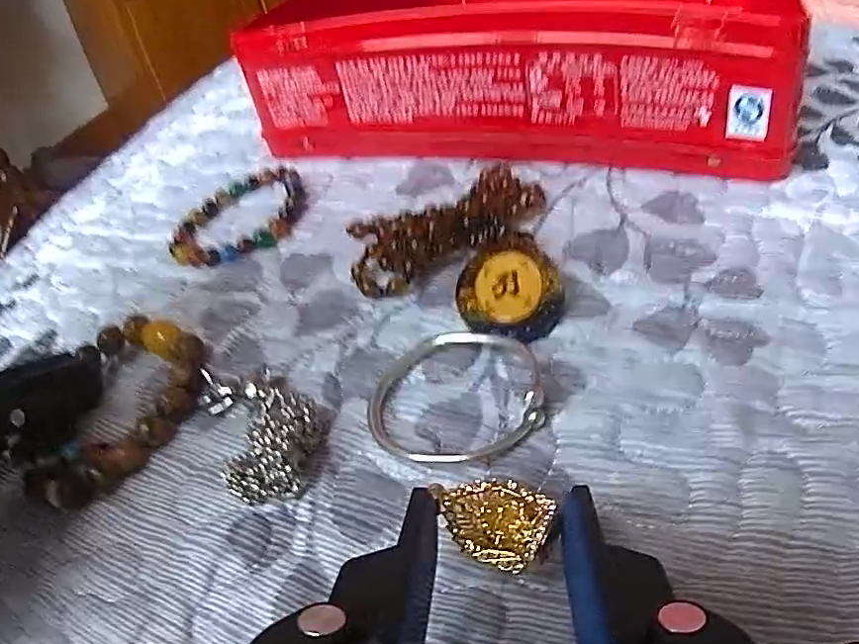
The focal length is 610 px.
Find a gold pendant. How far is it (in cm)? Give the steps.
Position in the image: (496, 520)
Edges: (470, 555), (501, 480)
Span in the image = √((501 − 470)² + (555 − 480)²) = 81 px
True span ≈ 1.8 cm
Distance from the camera = focal length × true span ÷ span in the image = 610 × 1.8 ÷ 81 = 13.6 cm
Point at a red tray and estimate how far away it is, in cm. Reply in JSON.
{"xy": [545, 38], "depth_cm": 20.0}
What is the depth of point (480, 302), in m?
0.19
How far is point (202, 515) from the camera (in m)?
0.15
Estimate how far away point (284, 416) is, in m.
0.16
